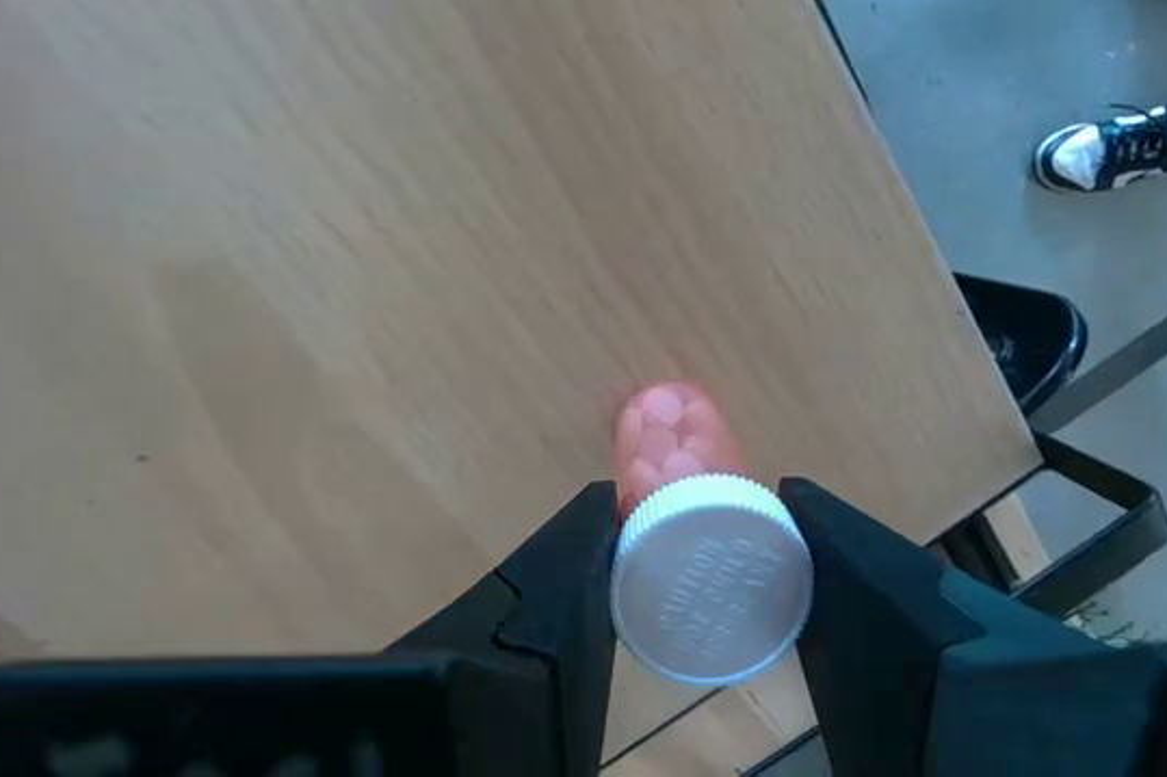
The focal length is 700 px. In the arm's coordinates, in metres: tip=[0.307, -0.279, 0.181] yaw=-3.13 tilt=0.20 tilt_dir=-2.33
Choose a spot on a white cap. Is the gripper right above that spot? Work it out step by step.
White cap: pixel (715, 563)
Going straight down, the gripper lands at: (707, 506)
Gap right in the image: about -0.005 m
Gap up in the image: about 0.002 m
Image right, in the arm's axes = (cos(yaw), sin(yaw)) = (cos(-3.13), sin(-3.13)) = (-1.000, -0.012)
Image up, in the arm's axes = (-sin(yaw), cos(yaw)) = (0.012, -1.000)
Move = gap right * image right + gap up * image up = -0.005 * (-1.000, -0.012) + 0.002 * (0.012, -1.000) = (0.005, -0.002) m
New position = tip + move = (0.307, -0.279) + (0.005, -0.002) = (0.312, -0.281) m
Distance to move = sqrt(0.005^2 + (-0.002)^2) = 0.005 m
Lined up (within 0.02 m)? 0.005 < 0.02, so yes
